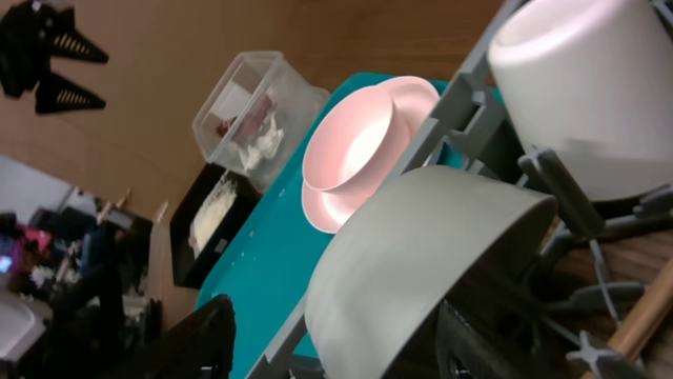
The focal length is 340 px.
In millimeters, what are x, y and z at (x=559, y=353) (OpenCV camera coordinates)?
(114, 83, 170)

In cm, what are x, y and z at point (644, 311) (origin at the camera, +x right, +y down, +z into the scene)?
(12.7, 5.0, 13.9)

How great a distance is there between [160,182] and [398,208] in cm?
100.0

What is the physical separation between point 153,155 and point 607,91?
1.023 m

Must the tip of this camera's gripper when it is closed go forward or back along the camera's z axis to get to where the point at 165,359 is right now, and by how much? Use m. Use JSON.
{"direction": "back", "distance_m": 0.035}

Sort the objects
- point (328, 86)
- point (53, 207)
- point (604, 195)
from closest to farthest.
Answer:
point (604, 195), point (328, 86), point (53, 207)

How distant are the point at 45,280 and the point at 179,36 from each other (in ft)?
7.464

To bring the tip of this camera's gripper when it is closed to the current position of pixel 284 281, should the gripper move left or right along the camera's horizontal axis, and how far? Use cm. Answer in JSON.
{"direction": "left", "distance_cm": 5.5}

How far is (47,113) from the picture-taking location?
18.08 inches

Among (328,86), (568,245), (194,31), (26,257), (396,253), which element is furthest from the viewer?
(26,257)

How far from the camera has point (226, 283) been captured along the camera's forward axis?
18.88 inches

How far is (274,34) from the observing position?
0.982m

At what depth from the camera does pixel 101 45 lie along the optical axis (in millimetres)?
818

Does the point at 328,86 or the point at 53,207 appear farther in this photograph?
the point at 53,207

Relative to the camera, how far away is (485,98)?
17.9 centimetres

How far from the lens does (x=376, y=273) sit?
0.117 m

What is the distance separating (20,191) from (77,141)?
3217mm

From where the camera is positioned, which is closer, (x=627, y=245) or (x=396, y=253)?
(x=396, y=253)

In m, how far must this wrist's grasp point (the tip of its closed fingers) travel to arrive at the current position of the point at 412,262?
0.032

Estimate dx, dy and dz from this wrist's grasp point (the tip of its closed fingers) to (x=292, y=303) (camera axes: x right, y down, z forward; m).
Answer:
(-0.042, 0.085, 0.258)

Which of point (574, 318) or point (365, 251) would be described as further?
point (574, 318)

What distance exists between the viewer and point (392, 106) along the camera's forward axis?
0.987 feet

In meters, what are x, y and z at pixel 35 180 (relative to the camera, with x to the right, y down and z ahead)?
(-2.804, -0.069, 3.173)

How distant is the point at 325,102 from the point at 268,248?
23.5 cm

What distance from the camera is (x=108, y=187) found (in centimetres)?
92.7

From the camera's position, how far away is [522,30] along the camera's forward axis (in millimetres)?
157
